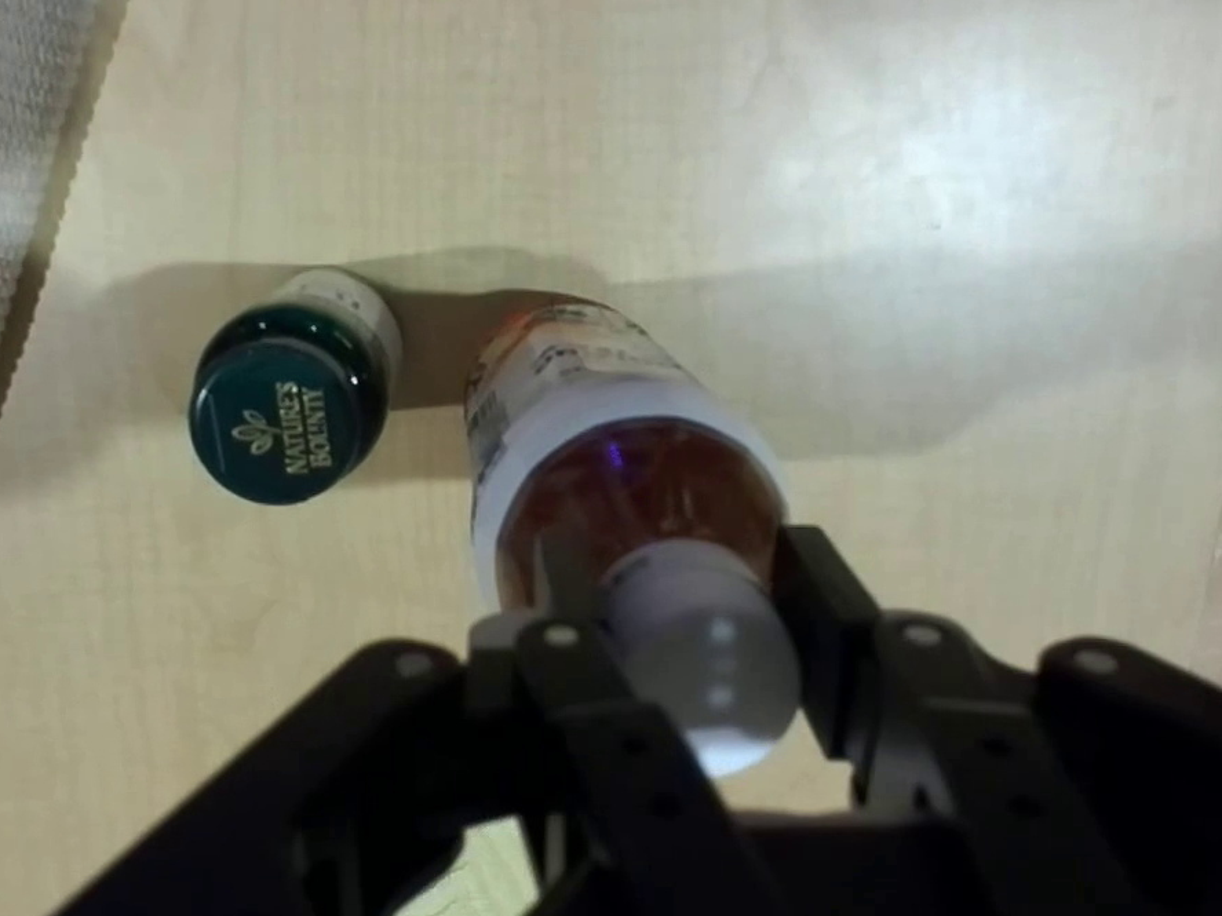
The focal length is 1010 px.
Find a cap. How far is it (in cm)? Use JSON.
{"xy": [276, 424], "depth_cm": 23.7}
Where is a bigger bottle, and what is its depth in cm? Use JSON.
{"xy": [613, 452], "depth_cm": 19.2}
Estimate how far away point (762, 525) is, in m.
0.189
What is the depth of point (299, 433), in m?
0.238
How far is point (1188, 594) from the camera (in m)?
0.386
